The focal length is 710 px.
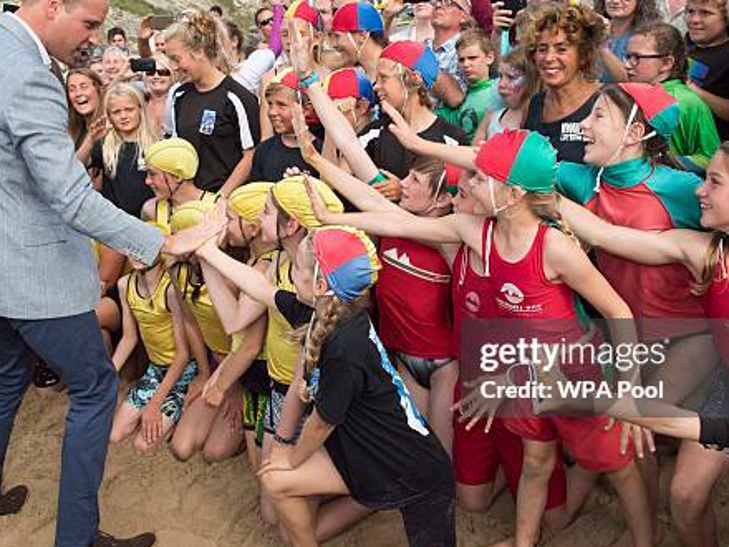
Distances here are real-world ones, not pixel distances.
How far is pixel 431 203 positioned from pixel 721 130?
73.9 inches

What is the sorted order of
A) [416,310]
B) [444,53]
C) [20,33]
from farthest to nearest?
[444,53] > [416,310] > [20,33]

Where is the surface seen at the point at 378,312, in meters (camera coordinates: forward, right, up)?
(3.57, 0.07, -0.20)

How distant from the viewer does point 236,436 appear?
4.01 meters

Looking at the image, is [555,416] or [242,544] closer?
[555,416]

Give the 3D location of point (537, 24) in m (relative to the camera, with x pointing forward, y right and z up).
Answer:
(3.26, 0.81, 1.16)

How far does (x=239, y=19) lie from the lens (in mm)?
76376

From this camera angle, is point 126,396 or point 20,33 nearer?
point 20,33

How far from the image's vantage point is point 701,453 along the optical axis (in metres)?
2.52

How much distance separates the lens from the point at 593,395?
266cm

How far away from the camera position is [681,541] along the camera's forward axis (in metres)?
2.95

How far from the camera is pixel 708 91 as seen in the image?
12.8 ft

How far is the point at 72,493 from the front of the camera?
2.99m

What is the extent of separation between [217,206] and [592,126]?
5.38ft

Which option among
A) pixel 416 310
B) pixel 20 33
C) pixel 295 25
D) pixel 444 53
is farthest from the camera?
pixel 444 53

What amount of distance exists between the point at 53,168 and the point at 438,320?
1.77 meters

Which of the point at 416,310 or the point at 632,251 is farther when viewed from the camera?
the point at 416,310

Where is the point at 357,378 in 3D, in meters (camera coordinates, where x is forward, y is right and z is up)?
(2.60, -0.03, -0.38)

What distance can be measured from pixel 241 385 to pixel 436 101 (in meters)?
2.21

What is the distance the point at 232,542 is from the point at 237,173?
7.71 ft

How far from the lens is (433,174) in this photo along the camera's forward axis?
11.0ft

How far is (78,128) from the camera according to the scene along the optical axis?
16.0 feet

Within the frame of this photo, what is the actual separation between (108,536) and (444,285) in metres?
1.89
